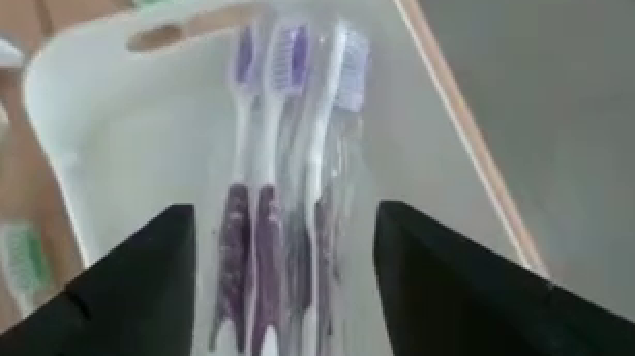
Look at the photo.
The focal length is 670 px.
What's the distance to pixel <156, 48> from the camera position in millimeters?
262 mm

At what distance from the camera does pixel <129, 71> appear in millimeters?
257 mm

Out of pixel <226, 44> and pixel <582, 114>, which is closer in?
Pixel <226, 44>

distance camera pixel <298, 199>
Measure in millimeters.
246 mm

What is the distance between the camera and the small white bin at <96, 108> in millimeters?
265 mm

